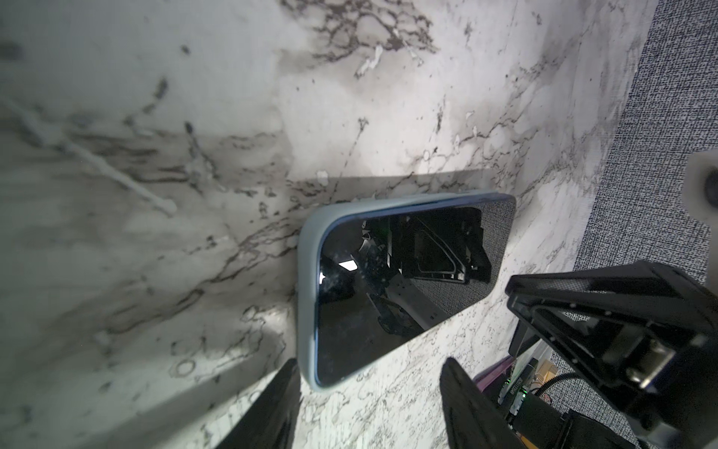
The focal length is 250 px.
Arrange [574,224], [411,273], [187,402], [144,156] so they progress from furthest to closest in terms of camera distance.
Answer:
[574,224] → [411,273] → [187,402] → [144,156]

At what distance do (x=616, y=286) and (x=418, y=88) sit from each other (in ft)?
0.547

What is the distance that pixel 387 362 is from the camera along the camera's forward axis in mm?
151

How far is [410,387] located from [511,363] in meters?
0.242

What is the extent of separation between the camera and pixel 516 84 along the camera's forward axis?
6.54 inches

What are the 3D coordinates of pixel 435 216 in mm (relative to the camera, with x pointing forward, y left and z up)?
(115, -31, 6)

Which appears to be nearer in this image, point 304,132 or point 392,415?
point 304,132

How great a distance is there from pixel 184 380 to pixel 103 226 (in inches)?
1.92

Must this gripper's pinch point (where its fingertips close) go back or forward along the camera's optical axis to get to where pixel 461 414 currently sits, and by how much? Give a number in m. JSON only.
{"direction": "back", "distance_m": 0.020}

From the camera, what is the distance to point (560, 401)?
63.4 cm

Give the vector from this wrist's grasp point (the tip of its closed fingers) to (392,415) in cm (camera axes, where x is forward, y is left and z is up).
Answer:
(7.9, -1.7, -6.9)

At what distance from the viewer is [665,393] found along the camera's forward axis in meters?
0.130

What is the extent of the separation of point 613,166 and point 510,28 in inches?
21.91

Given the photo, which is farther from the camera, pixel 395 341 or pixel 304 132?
pixel 395 341

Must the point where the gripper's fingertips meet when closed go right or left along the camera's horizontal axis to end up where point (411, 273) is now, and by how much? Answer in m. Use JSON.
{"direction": "right", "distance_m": 0.020}

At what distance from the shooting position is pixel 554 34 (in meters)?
0.184

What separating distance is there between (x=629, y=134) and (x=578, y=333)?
54.7 cm

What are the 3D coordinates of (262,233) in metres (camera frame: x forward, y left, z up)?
(0.082, 0.034, -0.001)

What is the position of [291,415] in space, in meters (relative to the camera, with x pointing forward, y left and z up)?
(0.088, 0.027, -0.061)

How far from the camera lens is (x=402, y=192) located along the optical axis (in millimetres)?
121

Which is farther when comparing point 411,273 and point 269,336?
point 411,273

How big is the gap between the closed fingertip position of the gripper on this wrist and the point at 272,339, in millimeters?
38

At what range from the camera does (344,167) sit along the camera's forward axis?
0.314 ft

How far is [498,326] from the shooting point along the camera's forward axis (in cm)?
28.2

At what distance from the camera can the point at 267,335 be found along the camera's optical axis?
0.093m

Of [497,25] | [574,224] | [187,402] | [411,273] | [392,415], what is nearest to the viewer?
[187,402]

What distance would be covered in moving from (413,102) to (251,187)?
77mm
